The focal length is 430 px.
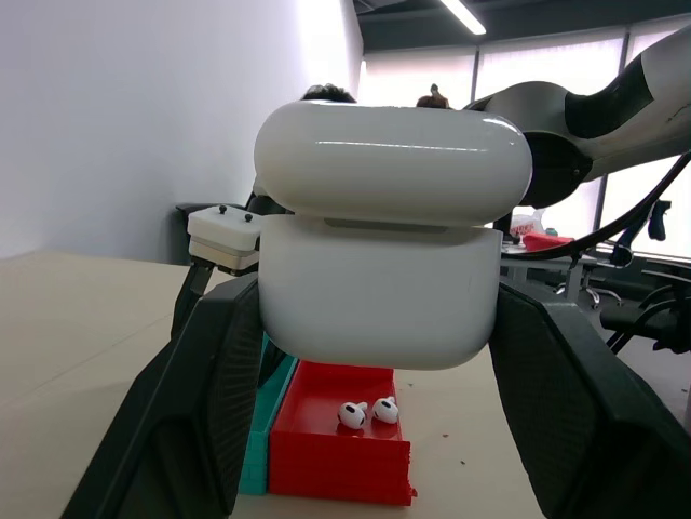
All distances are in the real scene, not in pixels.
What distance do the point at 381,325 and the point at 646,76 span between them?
0.279 metres

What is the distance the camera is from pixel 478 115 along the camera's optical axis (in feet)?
0.269

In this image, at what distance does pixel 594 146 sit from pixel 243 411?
30.9 cm

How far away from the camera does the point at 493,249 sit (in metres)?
0.085

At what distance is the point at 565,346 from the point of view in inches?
2.57

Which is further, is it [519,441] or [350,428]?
[350,428]

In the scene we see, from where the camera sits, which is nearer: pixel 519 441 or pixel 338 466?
pixel 519 441

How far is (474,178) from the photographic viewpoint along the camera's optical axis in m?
0.075

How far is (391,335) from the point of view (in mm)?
87

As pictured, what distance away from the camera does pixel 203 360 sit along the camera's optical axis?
2.54 inches

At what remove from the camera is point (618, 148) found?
11.41 inches

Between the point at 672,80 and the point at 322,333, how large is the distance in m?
0.287

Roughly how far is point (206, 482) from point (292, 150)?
0.056 metres

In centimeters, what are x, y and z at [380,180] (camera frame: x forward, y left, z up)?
(7.5, -0.6, 1.4)

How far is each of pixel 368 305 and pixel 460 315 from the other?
0.018 meters

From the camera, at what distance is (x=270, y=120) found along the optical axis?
8.0 centimetres

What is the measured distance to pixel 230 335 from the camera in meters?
0.072

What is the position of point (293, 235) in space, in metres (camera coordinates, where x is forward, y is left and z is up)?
(0.086, 0.010, 0.005)

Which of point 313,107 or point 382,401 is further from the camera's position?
point 382,401

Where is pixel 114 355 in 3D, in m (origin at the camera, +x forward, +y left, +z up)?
(0.388, 0.211, -0.086)
